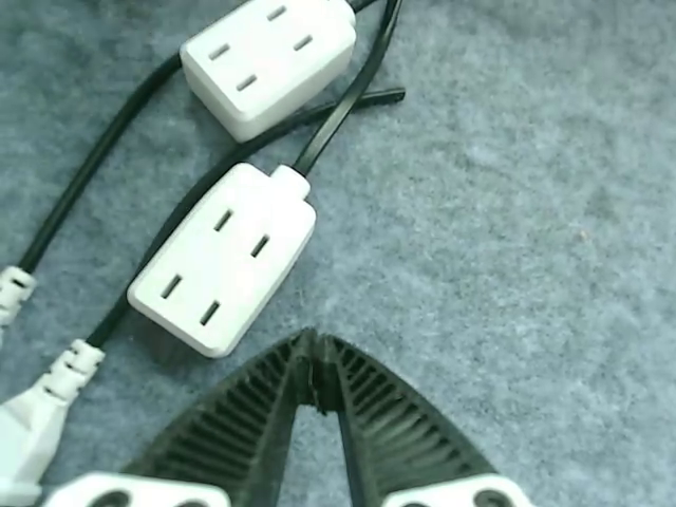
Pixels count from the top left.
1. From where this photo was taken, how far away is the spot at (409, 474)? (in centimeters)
7.8
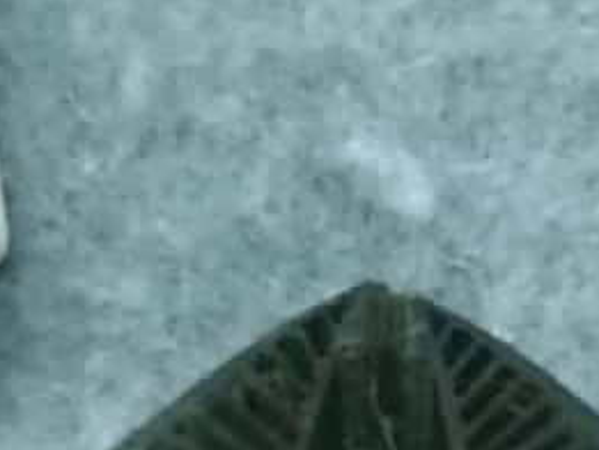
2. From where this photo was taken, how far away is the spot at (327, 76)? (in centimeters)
12.1
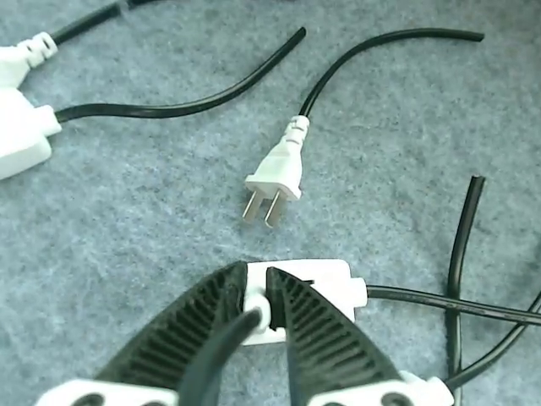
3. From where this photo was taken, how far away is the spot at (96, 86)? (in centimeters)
16.9
